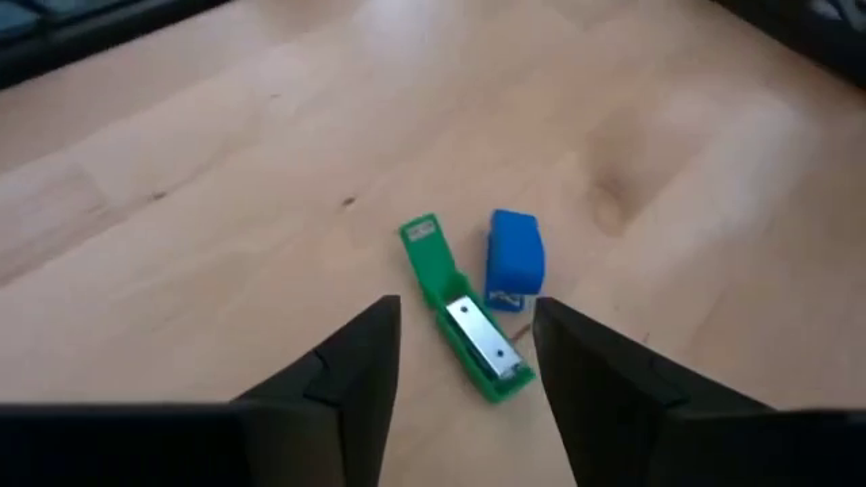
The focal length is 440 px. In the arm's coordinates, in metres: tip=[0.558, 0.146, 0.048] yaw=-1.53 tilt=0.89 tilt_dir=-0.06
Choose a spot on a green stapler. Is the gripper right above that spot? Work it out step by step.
Green stapler: pixel (463, 329)
Where the gripper would land: (439, 374)
Gap right in the picture ≈ 0.007 m
Gap up in the picture ≈ 0.013 m
Picture right, in the arm's axes = (cos(yaw), sin(yaw)) = (cos(-1.53), sin(-1.53)) = (0.041, -0.999)
Picture up, in the arm's axes = (-sin(yaw), cos(yaw)) = (0.999, 0.041)
Move = gap right × picture right + gap up × picture up = 0.007 × (0.041, -0.999) + 0.013 × (0.999, 0.041) = (0.013, -0.006) m
Target = tip + move = (0.558, 0.146) + (0.013, -0.006) = (0.571, 0.140) m
Distance to move = √(0.013² + (-0.006)²) = 0.014 m
Lined up (within 0.02 m)? 0.014 < 0.02, so yes
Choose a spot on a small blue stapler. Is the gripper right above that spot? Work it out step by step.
Small blue stapler: pixel (513, 257)
Where the gripper would land: (439, 374)
Gap right in the picture ≈ 0.023 m
Gap up in the picture ≈ 0.036 m
Picture right, in the arm's axes = (cos(yaw), sin(yaw)) = (cos(-1.53), sin(-1.53)) = (0.041, -0.999)
Picture up, in the arm's axes = (-sin(yaw), cos(yaw)) = (0.999, 0.041)
Move = gap right × picture right + gap up × picture up = 0.023 × (0.041, -0.999) + 0.036 × (0.999, 0.041) = (0.037, -0.022) m
Target = tip + move = (0.558, 0.146) + (0.037, -0.022) = (0.595, 0.124) m
Distance to move = √(0.037² + (-0.022)²) = 0.043 m
Lined up (within 0.02 m)? 0.043 ≥ 0.02, so no
